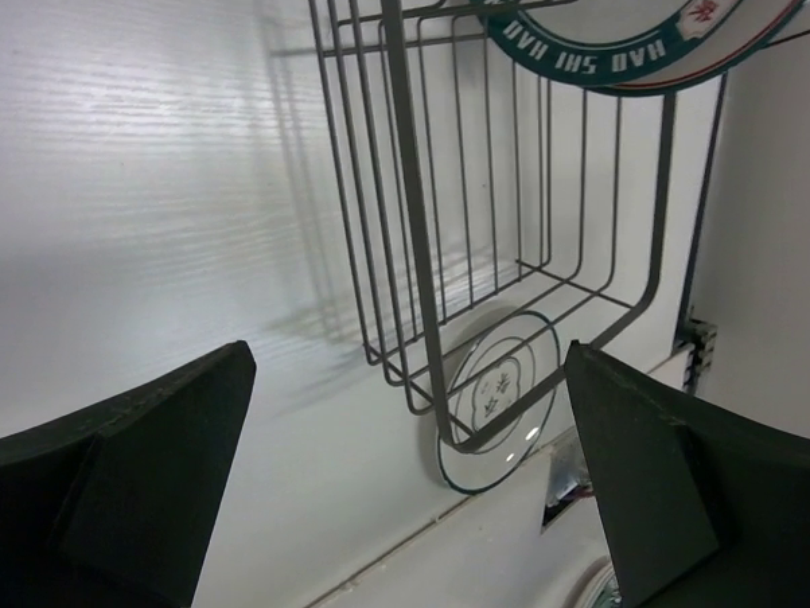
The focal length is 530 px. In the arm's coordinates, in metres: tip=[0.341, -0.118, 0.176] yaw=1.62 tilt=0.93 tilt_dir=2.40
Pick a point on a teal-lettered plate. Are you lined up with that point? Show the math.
Teal-lettered plate: at (627, 38)
Where the gripper would land if it went straight down: (184, 260)
Error right in the picture ~ 0.239 m
Error up in the picture ~ 0.118 m
Picture right, in the arm's axes = (cos(yaw), sin(yaw)) = (cos(1.62), sin(1.62)) = (-0.049, 0.999)
Picture up, in the arm's axes = (-sin(yaw), cos(yaw)) = (-0.999, -0.049)
Move = error right * picture right + error up * picture up = 0.239 * (-0.049, 0.999) + 0.118 * (-0.999, -0.049) = (-0.130, 0.233) m
Goal = tip + move = (0.341, -0.118) + (-0.130, 0.233) = (0.211, 0.115) m
Length of the move = sqrt((-0.130)**2 + 0.233**2) = 0.267 m
Lined up (within 0.02 m)? 0.267 >= 0.02, so no
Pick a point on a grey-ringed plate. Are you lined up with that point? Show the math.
Grey-ringed plate: at (499, 394)
Where the gripper would land if it went straight down: (184, 260)
Error right in the picture ~ 0.272 m
Error up in the picture ~ -0.176 m
Picture right, in the arm's axes = (cos(yaw), sin(yaw)) = (cos(1.62), sin(1.62)) = (-0.049, 0.999)
Picture up, in the arm's axes = (-sin(yaw), cos(yaw)) = (-0.999, -0.049)
Move = error right * picture right + error up * picture up = 0.272 * (-0.049, 0.999) + (-0.176) * (-0.999, -0.049) = (0.162, 0.280) m
Goal = tip + move = (0.341, -0.118) + (0.162, 0.280) = (0.503, 0.162) m
Length of the move = sqrt(0.162**2 + 0.280**2) = 0.323 m
Lined up (within 0.02 m)? 0.323 >= 0.02, so no
